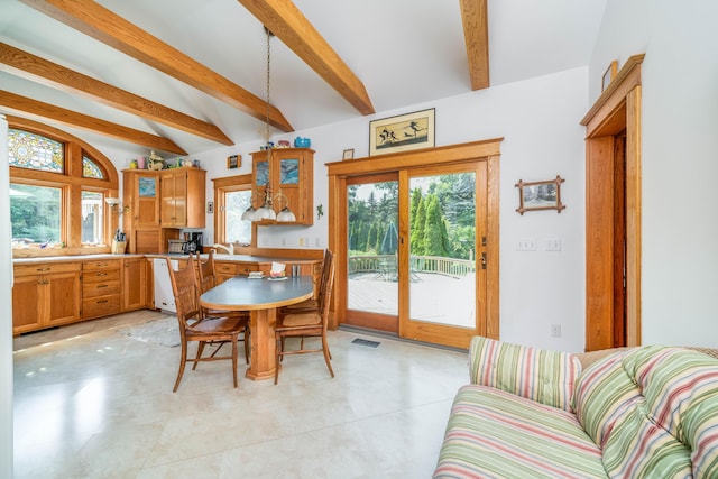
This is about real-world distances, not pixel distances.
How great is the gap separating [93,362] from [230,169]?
309 centimetres

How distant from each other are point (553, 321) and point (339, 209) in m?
2.59

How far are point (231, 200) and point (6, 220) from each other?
3.82 m

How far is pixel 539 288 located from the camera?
265cm

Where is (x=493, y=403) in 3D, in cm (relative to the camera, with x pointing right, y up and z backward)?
(59, -72, -126)

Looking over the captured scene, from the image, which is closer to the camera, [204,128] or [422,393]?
[422,393]

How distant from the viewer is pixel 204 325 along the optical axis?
245cm

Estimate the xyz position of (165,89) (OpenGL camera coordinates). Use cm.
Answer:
(-267, 207, -395)

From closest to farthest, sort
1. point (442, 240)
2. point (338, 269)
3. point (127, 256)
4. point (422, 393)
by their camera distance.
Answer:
point (422, 393) < point (442, 240) < point (338, 269) < point (127, 256)

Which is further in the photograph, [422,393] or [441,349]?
[441,349]

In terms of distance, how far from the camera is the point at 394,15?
2.46m

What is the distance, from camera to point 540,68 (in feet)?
8.41

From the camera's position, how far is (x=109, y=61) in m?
3.68

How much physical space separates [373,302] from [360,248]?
70cm

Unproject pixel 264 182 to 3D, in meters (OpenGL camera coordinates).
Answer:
(-1.35, 0.82, -4.09)

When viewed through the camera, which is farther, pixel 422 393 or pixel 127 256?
pixel 127 256

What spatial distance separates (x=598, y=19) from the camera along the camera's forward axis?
220 centimetres

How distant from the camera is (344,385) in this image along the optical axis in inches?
91.4

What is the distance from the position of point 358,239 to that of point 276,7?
2.44 meters

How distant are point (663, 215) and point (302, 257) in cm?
346

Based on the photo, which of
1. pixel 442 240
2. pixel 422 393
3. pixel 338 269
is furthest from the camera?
pixel 338 269

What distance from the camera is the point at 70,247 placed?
4387 mm

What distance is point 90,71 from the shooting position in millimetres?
3854
